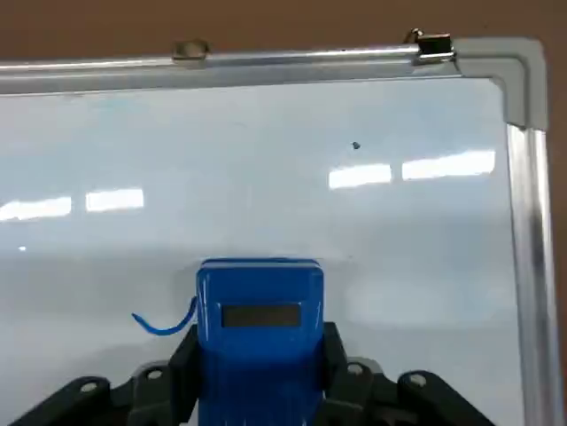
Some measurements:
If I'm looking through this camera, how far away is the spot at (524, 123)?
Around 6.6 inches.
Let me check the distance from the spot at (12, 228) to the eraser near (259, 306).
Around 5.3 inches.
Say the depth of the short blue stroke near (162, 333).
Around 6.6 inches.
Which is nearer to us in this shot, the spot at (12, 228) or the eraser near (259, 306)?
The eraser near (259, 306).
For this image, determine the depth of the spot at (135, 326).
Around 6.6 inches.
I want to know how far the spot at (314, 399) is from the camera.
Around 5.0 inches.
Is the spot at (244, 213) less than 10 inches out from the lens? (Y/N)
Y.
